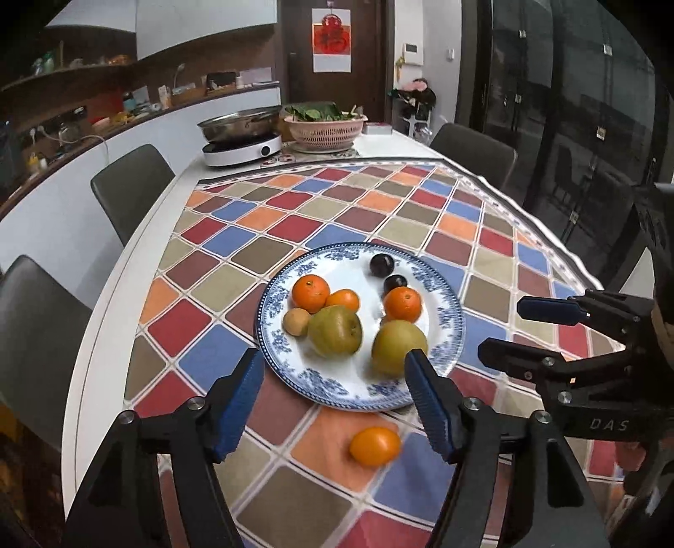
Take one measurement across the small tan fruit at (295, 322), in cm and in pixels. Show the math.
Physical size ≈ 2.7 cm
Opposite edges: (292, 335), (299, 308)
Size in pixels = √((299 - 292)² + (335 - 308)²) = 28 px
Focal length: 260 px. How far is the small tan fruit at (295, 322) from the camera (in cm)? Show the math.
Depth = focal length × physical size / size in pixels = 260 × 2.7 / 28 = 25.1 cm
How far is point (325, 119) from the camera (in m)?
0.713
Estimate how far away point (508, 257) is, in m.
0.352
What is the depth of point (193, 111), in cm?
129.2
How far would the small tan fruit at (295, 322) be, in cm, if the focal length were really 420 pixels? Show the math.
Depth = focal length × physical size / size in pixels = 420 × 2.7 / 28 = 40.5 cm
